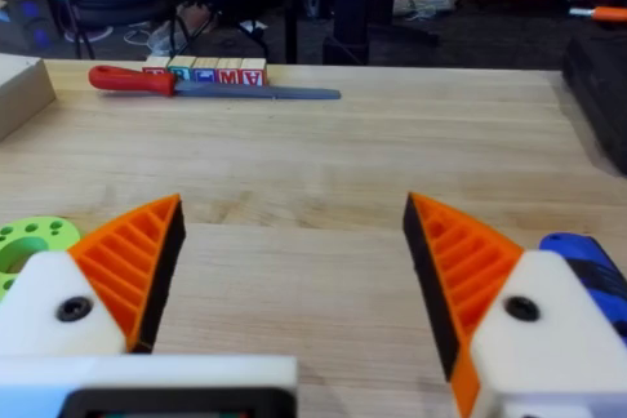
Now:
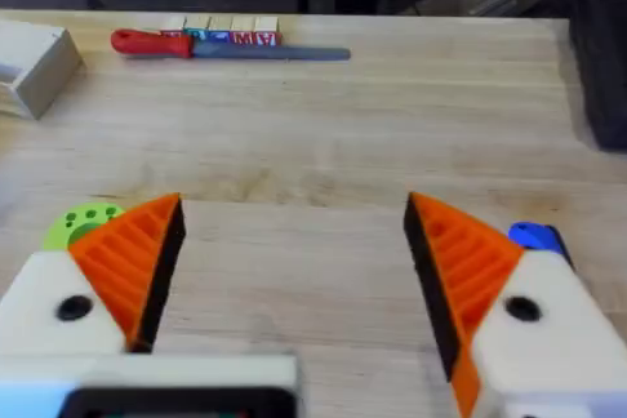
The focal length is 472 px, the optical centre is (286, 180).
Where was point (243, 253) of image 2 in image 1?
[215, 277]
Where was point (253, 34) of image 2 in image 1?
[239, 72]
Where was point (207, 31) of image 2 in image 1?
[191, 69]
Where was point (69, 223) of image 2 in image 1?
[1, 238]
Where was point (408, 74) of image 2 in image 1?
[402, 111]
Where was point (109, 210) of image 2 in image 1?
[53, 225]
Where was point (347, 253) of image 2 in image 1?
[345, 277]
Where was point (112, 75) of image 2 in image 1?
[86, 109]
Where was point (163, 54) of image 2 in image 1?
[142, 92]
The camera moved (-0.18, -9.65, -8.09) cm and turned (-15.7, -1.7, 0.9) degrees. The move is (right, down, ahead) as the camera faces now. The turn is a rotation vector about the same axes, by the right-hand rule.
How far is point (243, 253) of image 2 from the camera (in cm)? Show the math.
Same point in image 1: (215, 277)
Lens distortion: small
With the camera's turn undone = (215, 277) rotated by (15.7, 1.7, -0.9) degrees = (231, 147)
Parallax in y = 147 - 253 = -106 px
Pixels from centre = 147 - 180 = -33 px
Depth = (focal length * move down - pixels from centre * move ahead) / parallax = (472 * (-9.65) - (-33) * (-8.09)) / (-106) = (-4554.8 - 266.97) / (-106) = -4821.77 / (-106) = 45.5 cm
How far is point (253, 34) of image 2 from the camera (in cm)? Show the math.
Same point in image 1: (239, 72)
Lens distortion: small
With the camera's turn undone = (239, 72) rotated by (15.7, 1.7, -0.9) degrees = (246, -76)
Parallax in y = -76 - 34 = -110 px
Pixels from centre = -76 - 180 = -256 px
Depth = (focal length * move down - pixels from centre * move ahead) / parallax = (472 * (-9.65) - (-256) * (-8.09)) / (-110) = (-4554.8 - 2071.04) / (-110) = -6625.84 / (-110) = 60.2 cm
